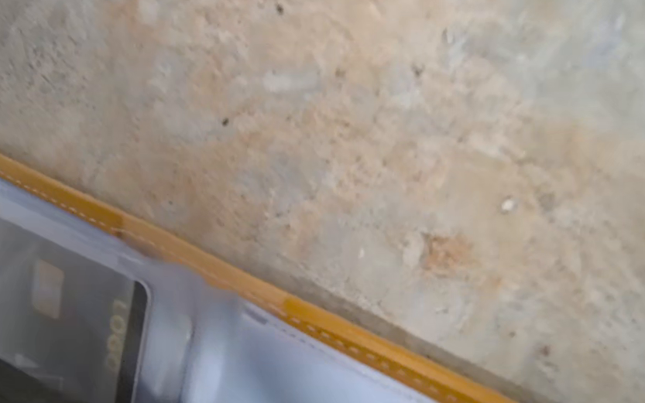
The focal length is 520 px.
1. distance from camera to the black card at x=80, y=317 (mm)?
Maybe 128mm.
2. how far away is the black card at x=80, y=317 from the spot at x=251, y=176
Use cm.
Around 5.9cm, point to point.
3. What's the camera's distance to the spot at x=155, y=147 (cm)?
11.8cm, roughly.
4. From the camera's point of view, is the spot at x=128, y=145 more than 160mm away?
no
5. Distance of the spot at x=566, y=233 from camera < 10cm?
yes
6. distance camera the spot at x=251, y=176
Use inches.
It's about 4.2in away.
